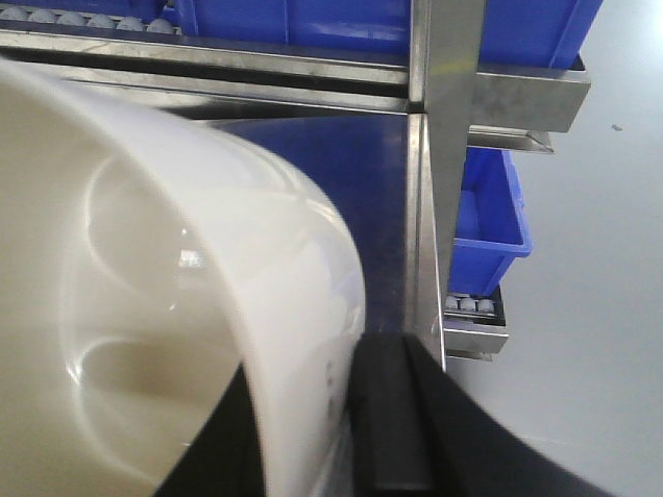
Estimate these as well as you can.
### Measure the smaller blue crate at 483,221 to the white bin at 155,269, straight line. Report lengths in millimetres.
Roughly 1092 mm.

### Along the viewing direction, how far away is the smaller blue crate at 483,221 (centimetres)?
Roughly 118.2 cm.

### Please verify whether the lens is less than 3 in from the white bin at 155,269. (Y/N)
N.

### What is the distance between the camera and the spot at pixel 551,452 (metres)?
Roughly 1.081 m.

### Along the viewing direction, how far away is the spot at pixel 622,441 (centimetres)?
Roughly 107.2 cm.

